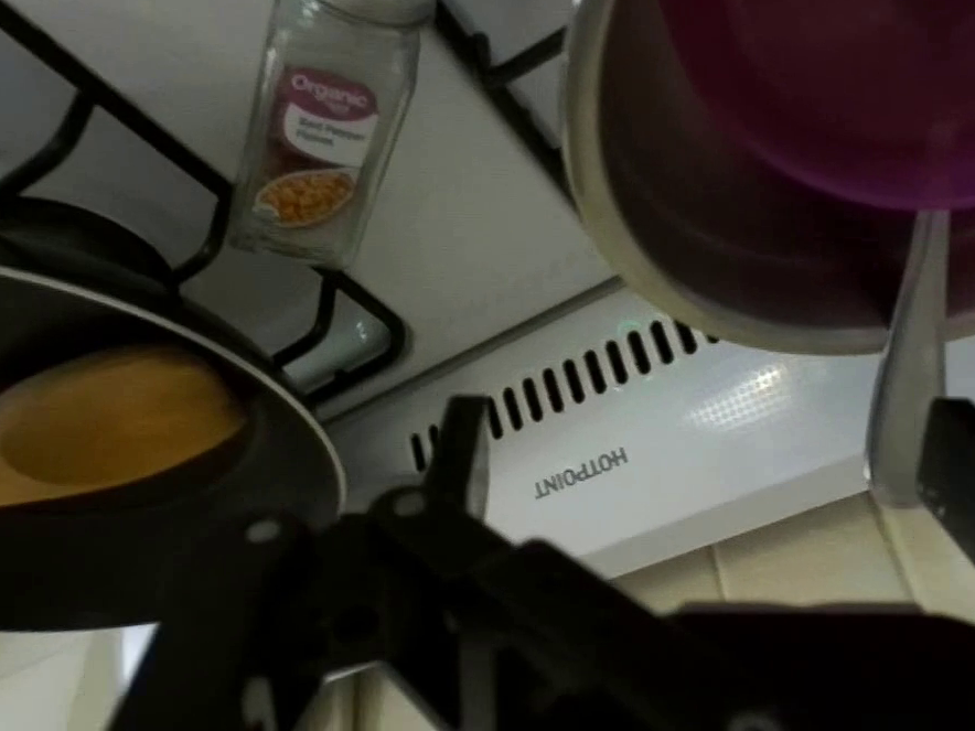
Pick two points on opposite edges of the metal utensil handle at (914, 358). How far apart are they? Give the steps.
Physical size: about 1.6 cm
Endpoints: (884, 352), (945, 365)
Size in pixels = sqrt((945 - 884)^2 + (365 - 352)^2) = 62 px
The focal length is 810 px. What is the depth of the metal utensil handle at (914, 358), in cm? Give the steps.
Depth = focal length * physical size / size in pixels = 810 * 1.6 / 62 = 20.9 cm
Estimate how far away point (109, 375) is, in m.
0.311
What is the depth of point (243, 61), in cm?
26.4
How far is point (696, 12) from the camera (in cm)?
18.6
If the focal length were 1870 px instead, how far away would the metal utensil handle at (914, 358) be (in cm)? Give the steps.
Depth = focal length * physical size / size in pixels = 1870 * 1.6 / 62 = 48.3 cm
